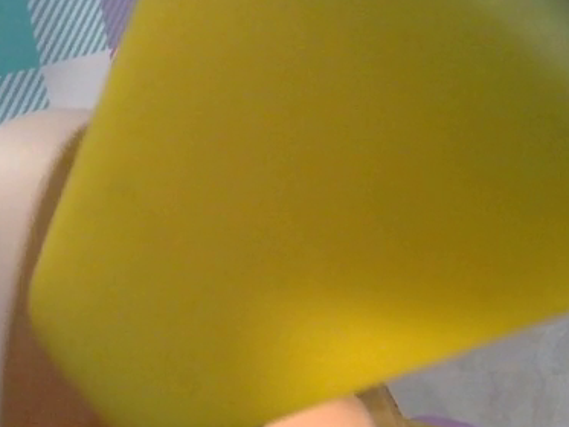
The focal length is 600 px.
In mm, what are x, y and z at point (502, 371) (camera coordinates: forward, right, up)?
(512, 183, -133)

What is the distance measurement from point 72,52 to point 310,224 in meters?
0.634

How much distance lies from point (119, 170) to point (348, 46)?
1.4cm

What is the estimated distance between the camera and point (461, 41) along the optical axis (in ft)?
0.088

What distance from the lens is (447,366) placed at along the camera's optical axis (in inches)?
20.43

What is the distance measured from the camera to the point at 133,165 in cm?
3.2

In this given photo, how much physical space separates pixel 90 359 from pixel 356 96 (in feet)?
0.071

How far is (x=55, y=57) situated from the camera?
1.923 ft

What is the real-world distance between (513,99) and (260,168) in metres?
0.012

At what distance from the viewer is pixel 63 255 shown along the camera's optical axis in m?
0.035

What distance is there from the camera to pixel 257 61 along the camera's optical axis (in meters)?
0.029

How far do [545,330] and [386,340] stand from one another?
589mm

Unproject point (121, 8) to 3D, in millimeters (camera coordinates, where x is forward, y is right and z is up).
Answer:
(644, -178, 223)

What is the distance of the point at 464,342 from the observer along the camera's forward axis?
0.100 feet

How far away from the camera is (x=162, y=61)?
30 millimetres

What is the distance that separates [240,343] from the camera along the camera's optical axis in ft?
0.106

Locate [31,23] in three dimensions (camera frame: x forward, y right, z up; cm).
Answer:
(55.8, -24.1, 18.1)
